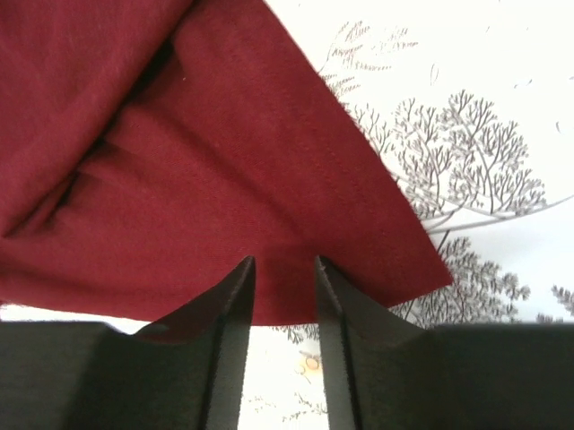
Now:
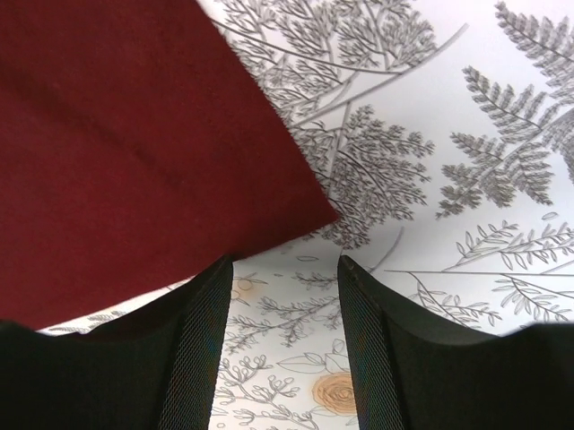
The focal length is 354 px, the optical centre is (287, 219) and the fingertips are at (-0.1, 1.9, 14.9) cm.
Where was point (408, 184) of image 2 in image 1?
[495, 321]
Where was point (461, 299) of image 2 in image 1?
out of view
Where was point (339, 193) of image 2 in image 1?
[421, 309]
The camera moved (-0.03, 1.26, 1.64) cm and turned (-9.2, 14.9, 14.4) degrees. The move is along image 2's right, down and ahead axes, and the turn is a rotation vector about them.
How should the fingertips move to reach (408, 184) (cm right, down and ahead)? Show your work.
Same point in image 1: (495, 321)
Lens distortion: small
Without the rotation = (495, 321) rotated by (9.2, -14.9, -14.4) degrees = (392, 218)
Parallax in y = 218 - 184 = 34 px
Pixels from centre = 218 - 219 = -1 px
Depth = (focal length * move down - pixels from centre * move ahead) / parallax = (354 * 1.26 - (-1) * 1.64) / 34 = (446.04 - (-1.64)) / 34 = 447.68 / 34 = 13.2 cm
Right of the camera = (x - centre x) * depth / focal length = (408 - 287) * 13.2 / 354 = 4.5 cm
Down from the camera = (y - centre y) * depth / focal length = (184 - 219) * 13.2 / 354 = -1.3 cm
Offset = (right, down, depth) - fingertips = (4.5, -1.3, 13.2) - (-0.1, 1.9, 14.9) = (4.6, -3.2, -1.7) cm
Would the fingertips close on that exact spot? no
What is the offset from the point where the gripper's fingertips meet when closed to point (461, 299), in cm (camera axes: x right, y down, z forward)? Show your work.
Same point in image 1: out of view, so can't triangulate
Estimated depth ≈ 15.6 cm
Right of the camera ≈ 7.8 cm
Down from the camera ≈ 3.6 cm
Offset = (right, down, depth) - fingertips = (7.8, 3.6, 15.6) - (-0.1, 1.9, 14.9) = (7.9, 1.7, 0.7) cm
Would the fingertips close on that exact spot? no
